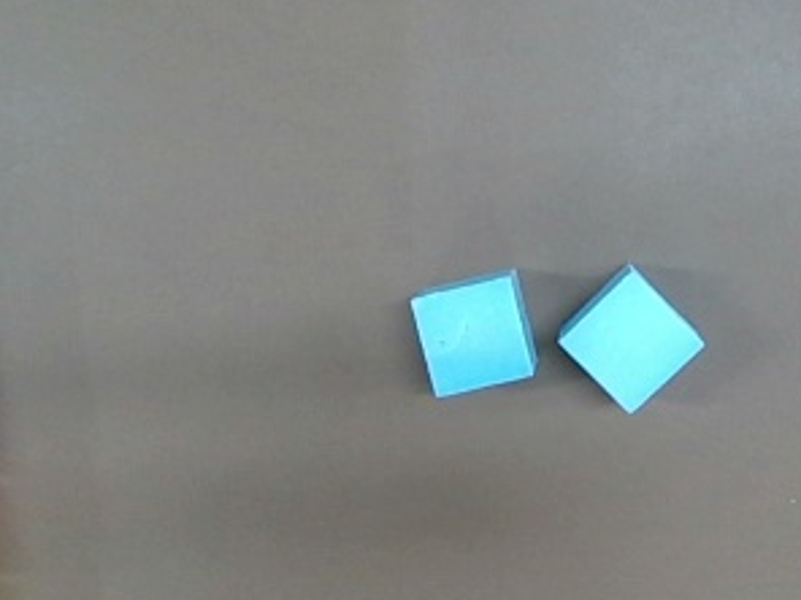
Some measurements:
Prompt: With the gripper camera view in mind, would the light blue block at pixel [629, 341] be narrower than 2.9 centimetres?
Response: No

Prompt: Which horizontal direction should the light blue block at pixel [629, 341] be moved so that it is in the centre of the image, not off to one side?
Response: Left

